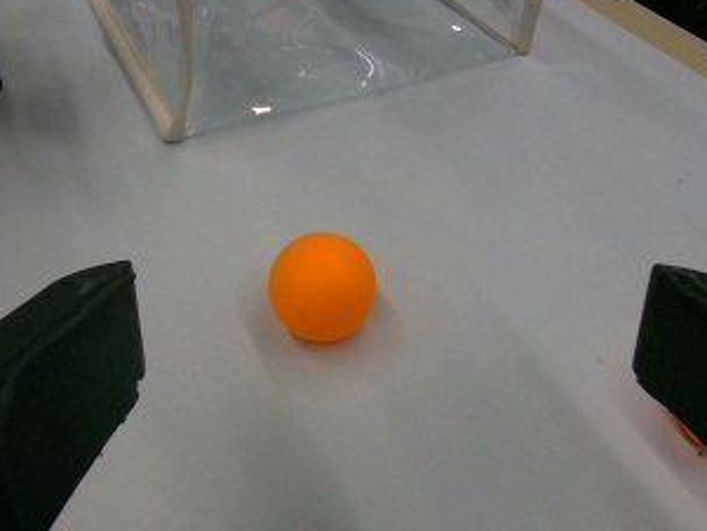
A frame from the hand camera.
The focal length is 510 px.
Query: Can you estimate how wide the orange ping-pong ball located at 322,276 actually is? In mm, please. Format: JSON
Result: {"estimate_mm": 38}
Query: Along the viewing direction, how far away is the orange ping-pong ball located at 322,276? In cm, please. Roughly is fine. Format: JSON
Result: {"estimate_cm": 17}
